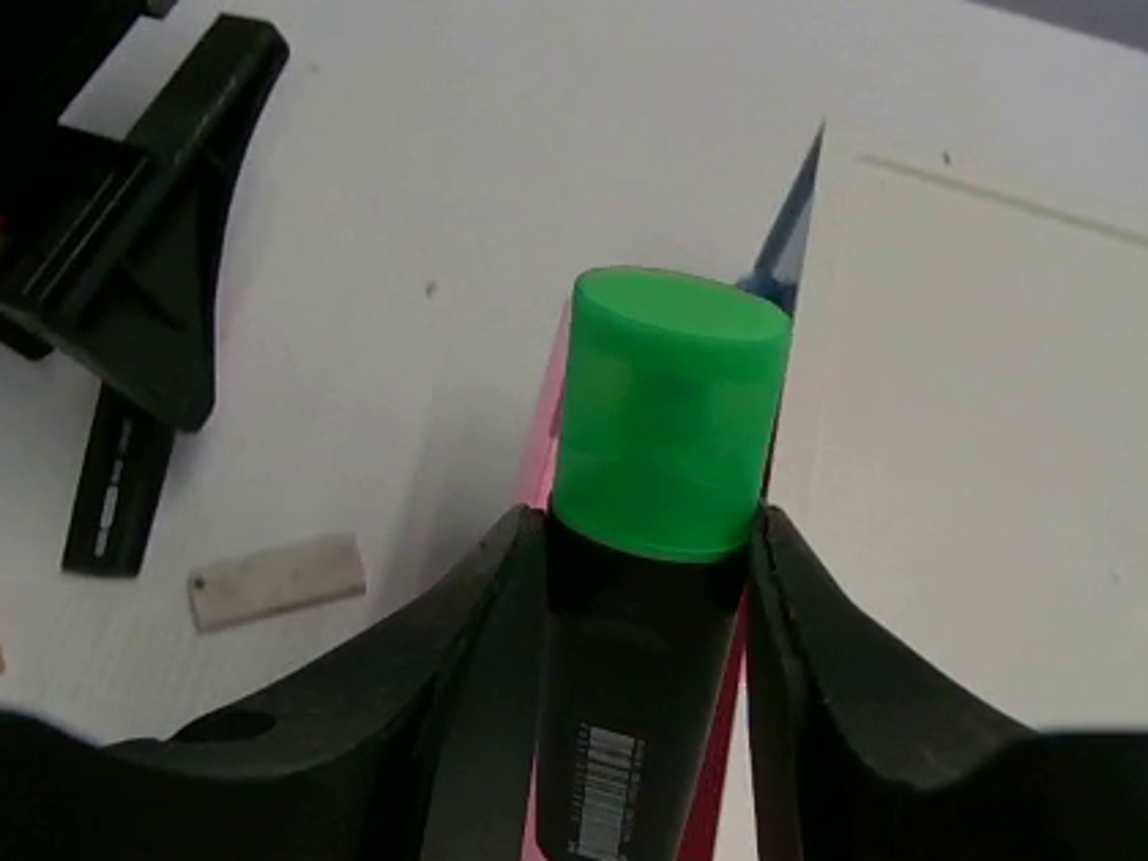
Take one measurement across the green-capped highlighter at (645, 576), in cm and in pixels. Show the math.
Physical size: about 2.2 cm
Endpoints: (551, 566), (741, 587)
Size in pixels = sqrt((741 - 551)^2 + (587 - 566)^2) = 191 px
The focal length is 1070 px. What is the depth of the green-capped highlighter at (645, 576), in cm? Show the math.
Distance from the camera = focal length * physical size / size in pixels = 1070 * 2.2 / 191 = 12.3 cm
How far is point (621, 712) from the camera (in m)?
0.14
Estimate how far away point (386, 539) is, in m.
0.38
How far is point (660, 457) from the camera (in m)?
0.12
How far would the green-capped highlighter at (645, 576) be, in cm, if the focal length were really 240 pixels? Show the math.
Distance from the camera = focal length * physical size / size in pixels = 240 * 2.2 / 191 = 2.8 cm
